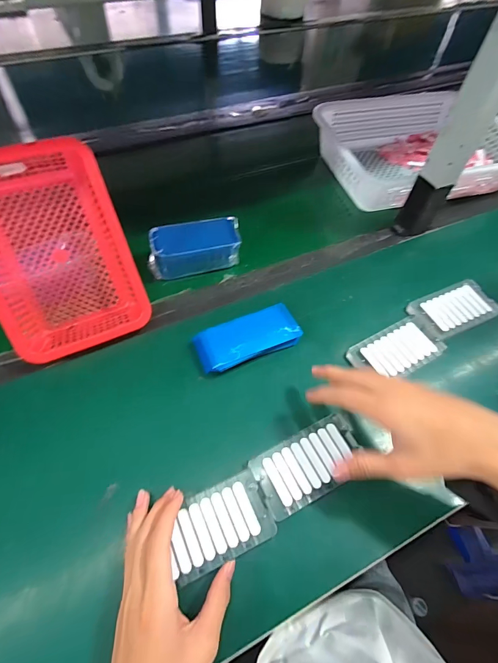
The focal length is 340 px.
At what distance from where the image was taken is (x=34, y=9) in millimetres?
1071

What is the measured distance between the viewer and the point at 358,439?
1.260ft

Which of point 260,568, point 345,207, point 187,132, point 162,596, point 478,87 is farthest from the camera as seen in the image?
point 187,132

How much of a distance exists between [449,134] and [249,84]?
862 millimetres

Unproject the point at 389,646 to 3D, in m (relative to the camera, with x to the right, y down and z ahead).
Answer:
(0.151, 0.338, 0.362)

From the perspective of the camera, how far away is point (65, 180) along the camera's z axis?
0.418m

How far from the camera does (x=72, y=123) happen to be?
153.2cm

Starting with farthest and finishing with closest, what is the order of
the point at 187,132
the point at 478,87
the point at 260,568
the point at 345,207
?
the point at 187,132 → the point at 345,207 → the point at 478,87 → the point at 260,568

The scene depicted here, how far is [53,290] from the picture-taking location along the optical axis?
43.5cm

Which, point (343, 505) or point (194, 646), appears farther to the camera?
point (343, 505)

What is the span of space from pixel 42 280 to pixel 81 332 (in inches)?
3.13

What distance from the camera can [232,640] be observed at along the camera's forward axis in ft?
0.961

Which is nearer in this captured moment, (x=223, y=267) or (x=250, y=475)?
(x=250, y=475)

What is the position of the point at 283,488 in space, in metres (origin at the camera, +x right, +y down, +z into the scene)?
(0.035, 0.162, 0.351)

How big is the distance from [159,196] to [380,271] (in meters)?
0.674

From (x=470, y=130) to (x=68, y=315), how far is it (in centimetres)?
56.2

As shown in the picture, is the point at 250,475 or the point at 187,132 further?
the point at 187,132

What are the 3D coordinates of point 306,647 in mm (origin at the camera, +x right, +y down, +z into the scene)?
(66, 364, 389)

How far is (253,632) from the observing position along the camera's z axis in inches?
11.78

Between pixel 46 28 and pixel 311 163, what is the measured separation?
1.084m

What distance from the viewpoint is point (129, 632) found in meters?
0.251

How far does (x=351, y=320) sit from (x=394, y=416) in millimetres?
210

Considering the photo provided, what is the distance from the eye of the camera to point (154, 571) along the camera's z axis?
0.268 meters
